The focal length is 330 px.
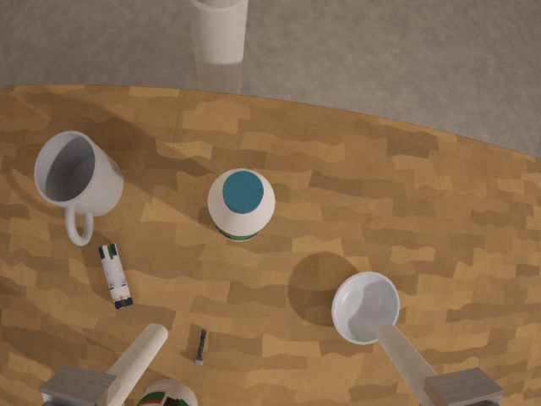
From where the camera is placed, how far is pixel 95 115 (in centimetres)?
37.0

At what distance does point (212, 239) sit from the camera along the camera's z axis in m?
0.36

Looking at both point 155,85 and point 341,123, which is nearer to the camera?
point 341,123

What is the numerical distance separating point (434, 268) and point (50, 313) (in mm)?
485

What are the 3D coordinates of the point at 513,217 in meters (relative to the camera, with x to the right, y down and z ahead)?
(0.377, 0.023, 0.417)

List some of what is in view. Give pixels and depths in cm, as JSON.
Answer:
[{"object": "mug", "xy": [73, 174], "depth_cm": 35.0}, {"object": "bottle", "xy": [243, 201], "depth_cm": 23.7}, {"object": "bolt", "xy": [199, 352], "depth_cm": 33.1}, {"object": "bowl", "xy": [364, 307], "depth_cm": 36.4}, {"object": "battery", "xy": [115, 276], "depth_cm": 32.2}]

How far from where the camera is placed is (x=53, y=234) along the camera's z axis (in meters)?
0.34

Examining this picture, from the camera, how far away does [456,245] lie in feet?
1.30

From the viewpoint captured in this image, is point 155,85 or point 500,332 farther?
point 155,85

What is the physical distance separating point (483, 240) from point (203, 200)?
38.7 centimetres

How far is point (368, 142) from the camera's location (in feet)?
1.33

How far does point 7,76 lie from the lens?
97.1 cm

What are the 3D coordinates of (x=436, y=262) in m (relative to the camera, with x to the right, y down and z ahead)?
(0.216, 0.078, 0.388)

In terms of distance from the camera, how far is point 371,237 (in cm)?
38.4

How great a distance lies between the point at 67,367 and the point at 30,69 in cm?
138.1

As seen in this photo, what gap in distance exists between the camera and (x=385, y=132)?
0.41 metres

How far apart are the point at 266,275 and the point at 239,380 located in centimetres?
12.6
